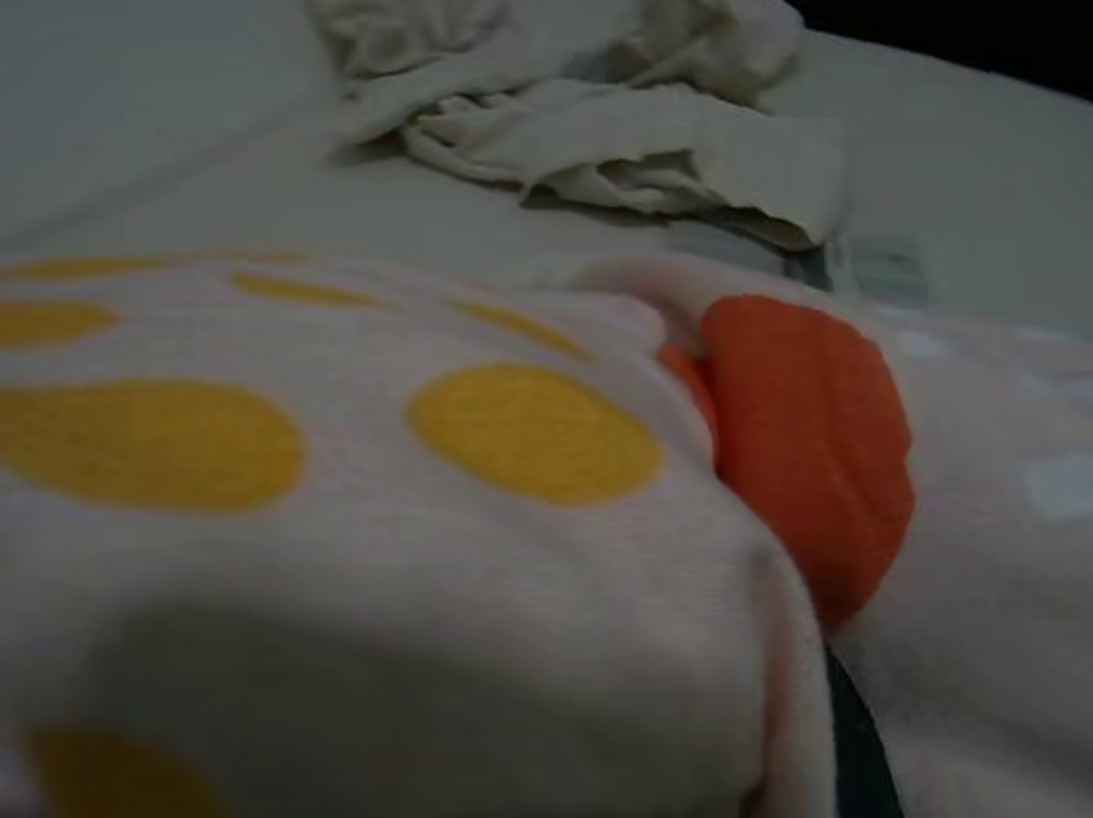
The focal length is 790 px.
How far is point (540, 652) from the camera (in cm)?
6.2
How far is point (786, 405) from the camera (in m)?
0.094
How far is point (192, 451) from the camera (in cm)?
6.3
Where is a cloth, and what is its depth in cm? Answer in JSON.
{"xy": [531, 95], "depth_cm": 69.6}
